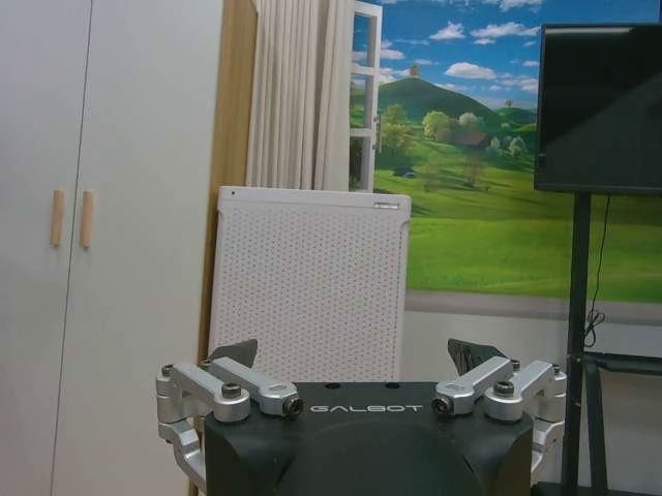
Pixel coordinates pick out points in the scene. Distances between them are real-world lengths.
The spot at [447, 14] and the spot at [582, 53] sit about 0.56 meters from each other.
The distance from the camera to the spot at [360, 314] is 1.14 meters.
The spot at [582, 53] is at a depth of 1.34 meters.
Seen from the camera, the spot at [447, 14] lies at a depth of 1.63 meters.
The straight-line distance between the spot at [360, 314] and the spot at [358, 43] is 1.15 meters.
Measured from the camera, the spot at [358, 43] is 1.65 meters away.
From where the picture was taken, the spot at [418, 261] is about 1.61 meters away.
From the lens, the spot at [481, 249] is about 1.59 meters away.
